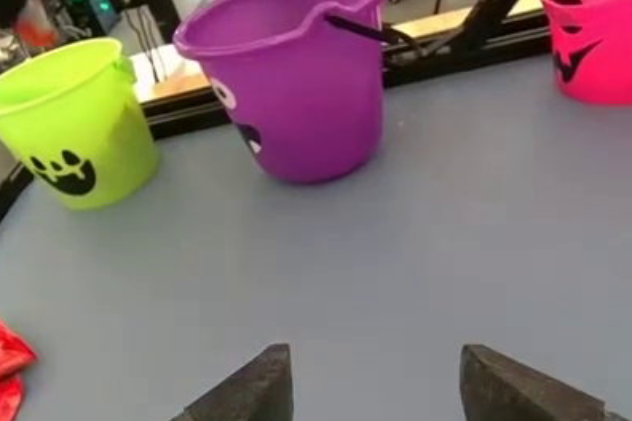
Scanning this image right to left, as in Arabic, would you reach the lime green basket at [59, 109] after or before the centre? After
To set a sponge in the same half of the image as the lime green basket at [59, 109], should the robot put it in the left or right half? Left
